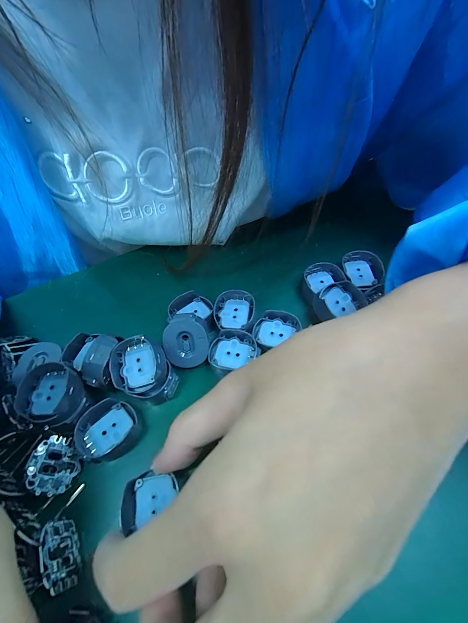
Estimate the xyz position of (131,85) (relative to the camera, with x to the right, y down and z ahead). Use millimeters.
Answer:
(-49, -108, 132)

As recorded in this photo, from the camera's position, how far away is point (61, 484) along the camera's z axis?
126 mm

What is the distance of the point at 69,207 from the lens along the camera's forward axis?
0.598ft

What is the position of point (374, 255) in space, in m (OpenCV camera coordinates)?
(0.090, -0.036, 0.178)

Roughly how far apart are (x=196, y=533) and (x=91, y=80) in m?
0.185

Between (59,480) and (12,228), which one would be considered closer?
(59,480)

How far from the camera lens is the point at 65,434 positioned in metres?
0.135

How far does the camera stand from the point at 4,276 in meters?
0.212

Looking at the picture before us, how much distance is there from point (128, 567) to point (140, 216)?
177 millimetres

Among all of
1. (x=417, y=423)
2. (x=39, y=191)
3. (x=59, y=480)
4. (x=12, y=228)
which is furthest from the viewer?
(x=12, y=228)

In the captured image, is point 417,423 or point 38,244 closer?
point 417,423

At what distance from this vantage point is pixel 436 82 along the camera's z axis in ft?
0.420

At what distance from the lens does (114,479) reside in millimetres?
138

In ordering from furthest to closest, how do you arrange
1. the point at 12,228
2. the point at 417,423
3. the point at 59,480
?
the point at 12,228, the point at 59,480, the point at 417,423

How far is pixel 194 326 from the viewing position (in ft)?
0.491

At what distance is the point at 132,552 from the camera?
0.076 meters

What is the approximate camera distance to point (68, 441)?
135 millimetres

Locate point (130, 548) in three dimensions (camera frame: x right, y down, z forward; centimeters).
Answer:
(-2.9, 6.6, 7.7)

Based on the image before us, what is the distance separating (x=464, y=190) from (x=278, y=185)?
96 mm

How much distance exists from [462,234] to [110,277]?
0.756 feet

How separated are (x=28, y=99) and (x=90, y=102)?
28mm

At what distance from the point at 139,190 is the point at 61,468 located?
161 millimetres

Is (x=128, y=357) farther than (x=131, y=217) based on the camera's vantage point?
No
